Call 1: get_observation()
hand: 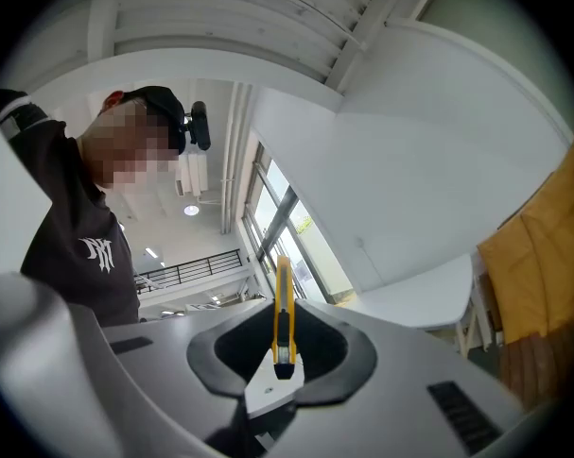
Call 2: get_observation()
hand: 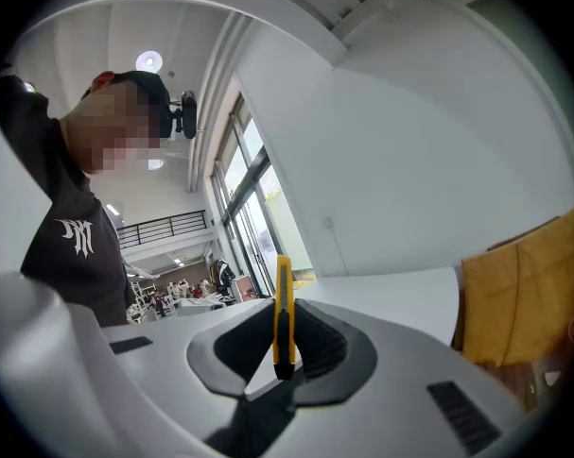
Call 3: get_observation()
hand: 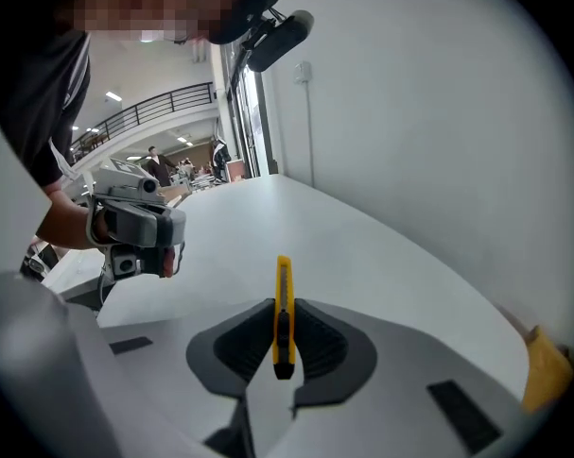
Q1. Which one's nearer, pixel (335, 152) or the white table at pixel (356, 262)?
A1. The white table at pixel (356, 262)

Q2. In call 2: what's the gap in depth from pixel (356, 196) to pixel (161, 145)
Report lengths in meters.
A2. 1.93 meters

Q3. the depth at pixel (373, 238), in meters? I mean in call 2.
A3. 1.00 meters

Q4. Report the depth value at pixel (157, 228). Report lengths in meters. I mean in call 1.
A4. 4.52 meters

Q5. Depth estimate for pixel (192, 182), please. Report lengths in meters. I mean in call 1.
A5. 3.74 meters

